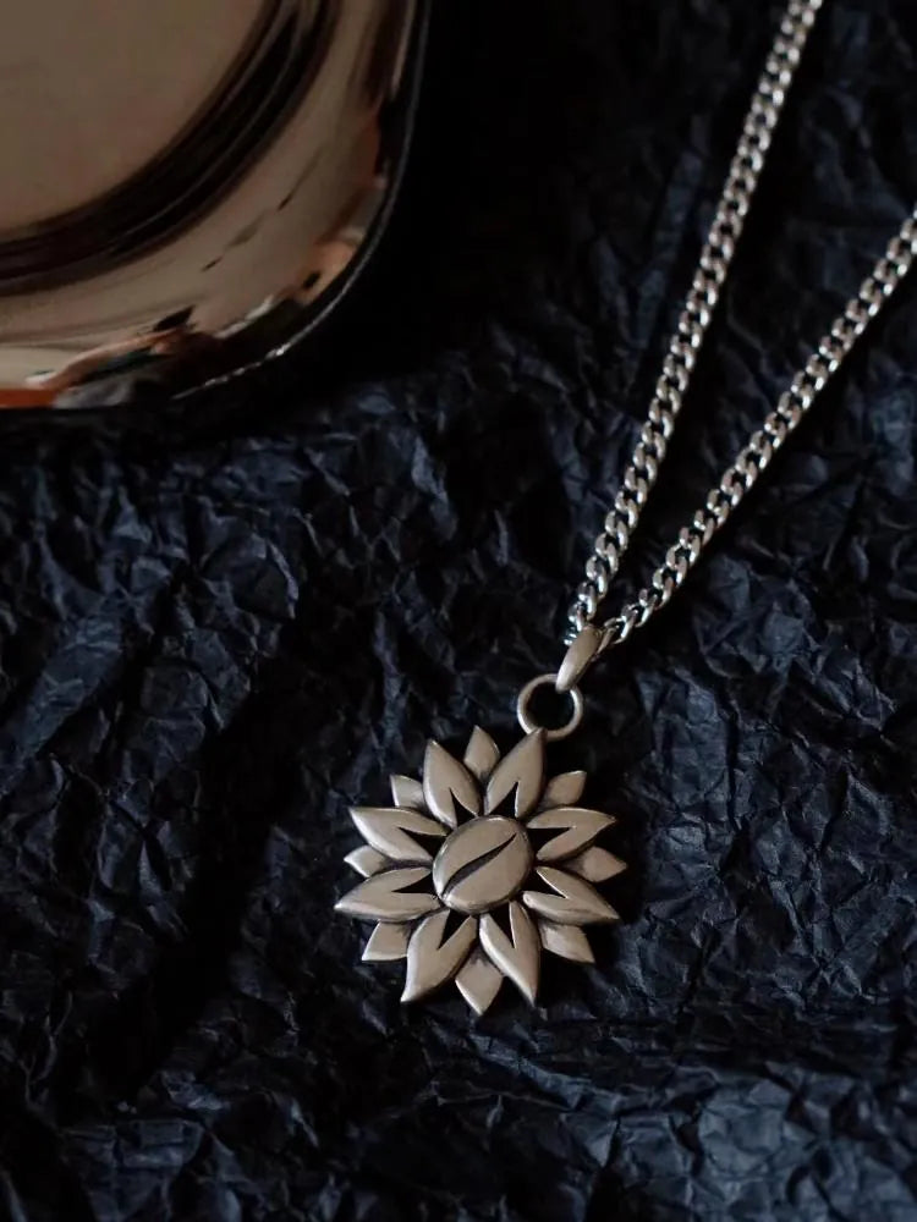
Prompt: Along the viewing direction, how far away is the silver pendant located at (x=479, y=870)? A rough figure will do.
Response: 19 cm

Prompt: Along the viewing direction, how far away is point (x=874, y=496)? A rough figure will do.
Response: 20 cm

Prompt: Along the viewing direction, how far away is point (x=234, y=237)? A rough figure will do.
Response: 20 cm

Prompt: Along the viewing direction, how far away is point (x=759, y=647)? A rough figure will do.
Response: 20 cm

Prompt: Along the viewing direction, how far away is point (x=802, y=113)? A rough figure will do.
Response: 22 cm

Prompt: Give me the direct distance from point (x=234, y=237) to the silver pendant located at (x=479, y=870). A rough figure will do.
Response: 6 cm

Prompt: In three-dimensional space, how far apart are point (x=802, y=113) and point (x=759, y=647)? A rough figure will do.
Response: 6 cm

